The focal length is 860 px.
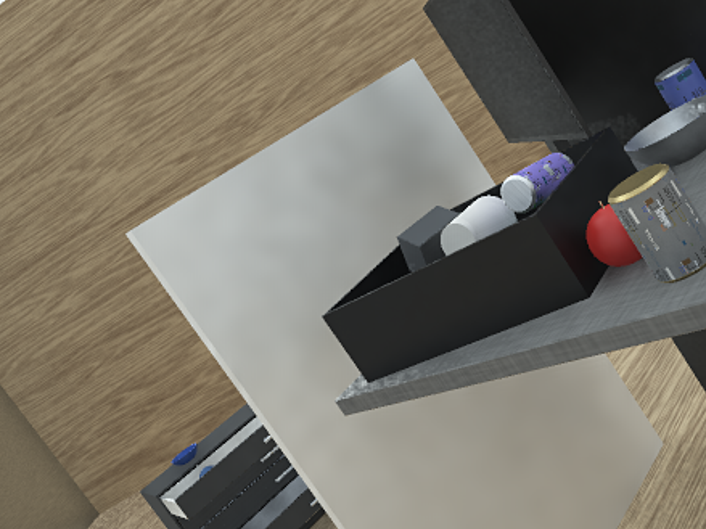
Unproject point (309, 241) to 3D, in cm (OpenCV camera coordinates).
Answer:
(-7.9, -4.2, 158.7)

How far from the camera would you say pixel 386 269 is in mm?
1372

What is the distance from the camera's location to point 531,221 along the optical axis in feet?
3.247

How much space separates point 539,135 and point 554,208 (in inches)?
21.52

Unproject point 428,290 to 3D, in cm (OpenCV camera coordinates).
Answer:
(9.9, 3.4, 112.7)

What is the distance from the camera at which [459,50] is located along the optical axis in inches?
66.61

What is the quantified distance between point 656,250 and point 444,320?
34.8 cm

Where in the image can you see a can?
(663, 224)

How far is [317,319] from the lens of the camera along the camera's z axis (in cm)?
155.5

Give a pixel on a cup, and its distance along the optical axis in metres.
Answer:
(476,224), 1.174 metres

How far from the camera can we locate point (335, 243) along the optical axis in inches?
63.71

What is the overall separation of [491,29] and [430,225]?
1.264 ft

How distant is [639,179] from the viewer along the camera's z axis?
2.865 ft

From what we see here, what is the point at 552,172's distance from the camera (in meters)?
1.143

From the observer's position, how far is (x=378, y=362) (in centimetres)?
124.2

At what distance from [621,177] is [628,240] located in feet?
0.731

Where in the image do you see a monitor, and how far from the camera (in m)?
(502,57), 1.423 m
